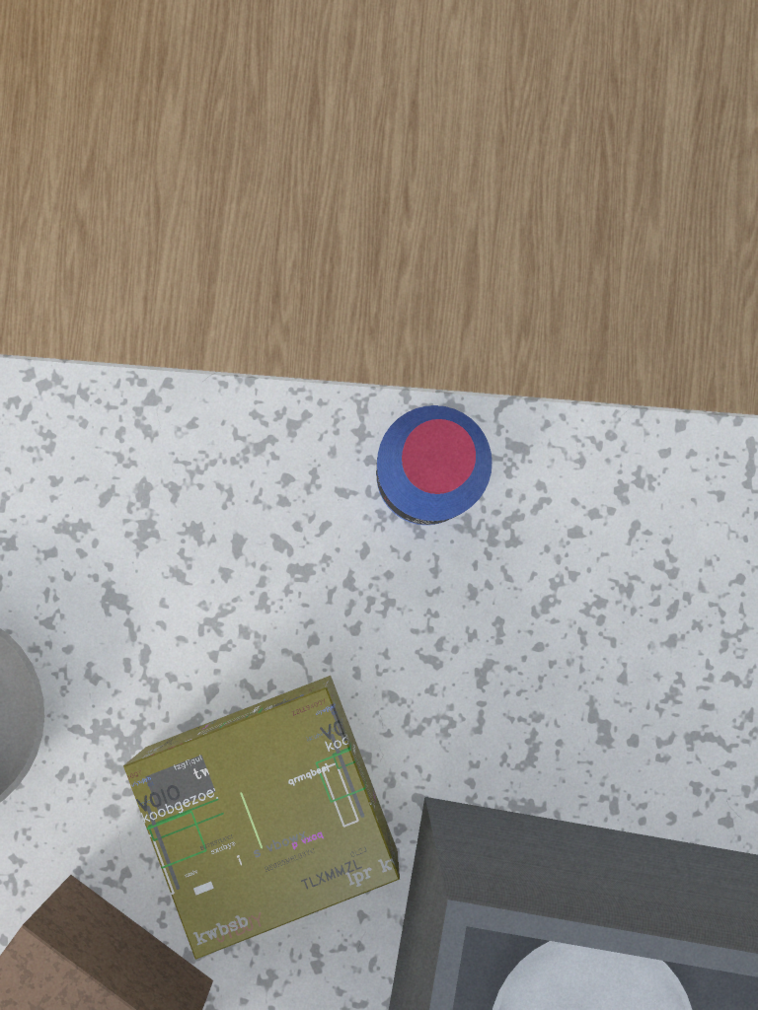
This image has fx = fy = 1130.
* **the surface at (8, 931) minus the bottle at (432, 465) depth:** 9.8 cm
* **range to the box at (263, 817):** 50.9 cm
* **the surface at (284, 728) distance from lens:** 51.1 cm
* **depth of the surface at (22, 36):** 122.7 cm
* **front-most of the surface at (97, 998), the surface at (445, 403):** The surface at (97, 998)
